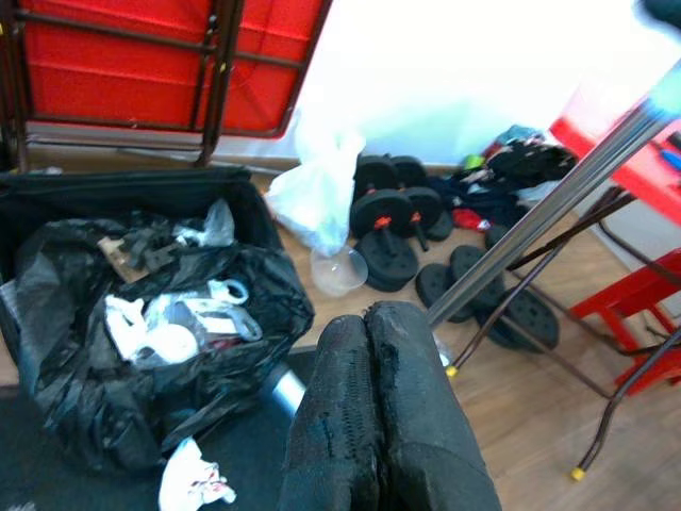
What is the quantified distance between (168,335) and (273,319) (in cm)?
19.0

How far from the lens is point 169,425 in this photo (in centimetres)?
65.9

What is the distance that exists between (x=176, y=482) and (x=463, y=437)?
2.384 ft

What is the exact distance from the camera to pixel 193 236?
0.856 metres

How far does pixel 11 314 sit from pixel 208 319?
292mm

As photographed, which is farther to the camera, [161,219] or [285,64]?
[285,64]

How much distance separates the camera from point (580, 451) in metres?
1.125

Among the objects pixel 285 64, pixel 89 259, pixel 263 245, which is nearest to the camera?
pixel 89 259

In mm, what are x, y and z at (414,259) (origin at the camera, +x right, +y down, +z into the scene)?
(191, 13, 1245)

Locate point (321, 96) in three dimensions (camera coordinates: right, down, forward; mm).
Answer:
(-73, -434, 1171)

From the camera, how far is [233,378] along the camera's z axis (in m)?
0.713

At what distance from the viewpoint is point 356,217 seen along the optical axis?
1.205 metres

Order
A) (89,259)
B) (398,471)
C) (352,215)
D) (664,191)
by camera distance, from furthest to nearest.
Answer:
(352,215)
(89,259)
(664,191)
(398,471)

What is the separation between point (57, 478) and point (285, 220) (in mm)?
729

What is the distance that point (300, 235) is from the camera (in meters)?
1.178

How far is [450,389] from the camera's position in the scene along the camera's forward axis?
71 millimetres

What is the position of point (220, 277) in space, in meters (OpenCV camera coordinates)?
(-0.257, 0.046, 0.863)

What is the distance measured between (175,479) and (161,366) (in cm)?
17.8

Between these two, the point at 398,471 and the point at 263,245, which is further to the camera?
the point at 263,245

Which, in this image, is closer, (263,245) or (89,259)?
(89,259)

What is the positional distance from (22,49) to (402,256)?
0.948 m

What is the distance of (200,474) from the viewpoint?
2.223 ft

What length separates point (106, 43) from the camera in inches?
31.75
